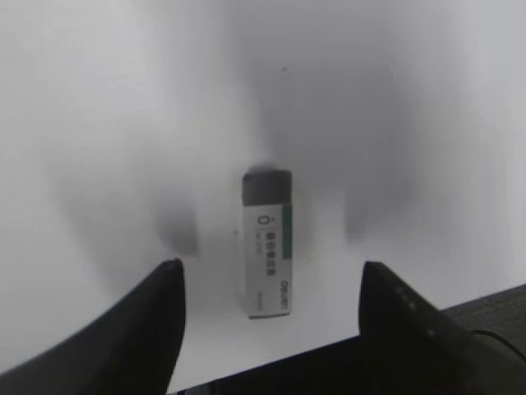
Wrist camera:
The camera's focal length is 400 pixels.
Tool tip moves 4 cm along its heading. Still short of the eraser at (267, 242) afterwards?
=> nope
